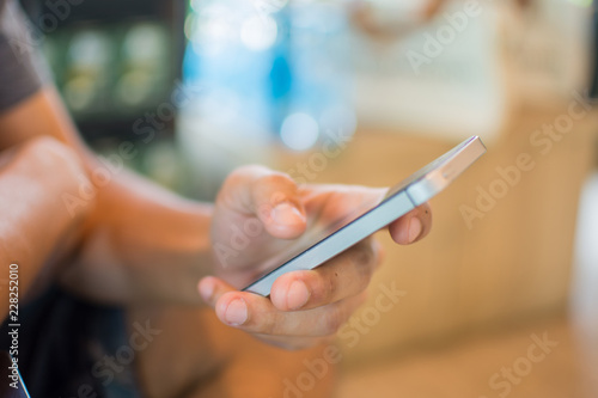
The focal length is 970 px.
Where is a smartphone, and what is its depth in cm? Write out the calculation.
Pixel: (370, 215)
Edge pixels: (243, 289), (482, 146)
Size in the image = √((482 − 243)² + (289 − 146)²) = 279 px
True size ≈ 10.7 cm
Depth = focal length × true size ÷ size in the image = 970 × 10.7 ÷ 279 = 37.2 cm
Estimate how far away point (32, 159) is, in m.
0.43
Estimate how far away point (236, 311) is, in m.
0.40
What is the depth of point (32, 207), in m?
0.41
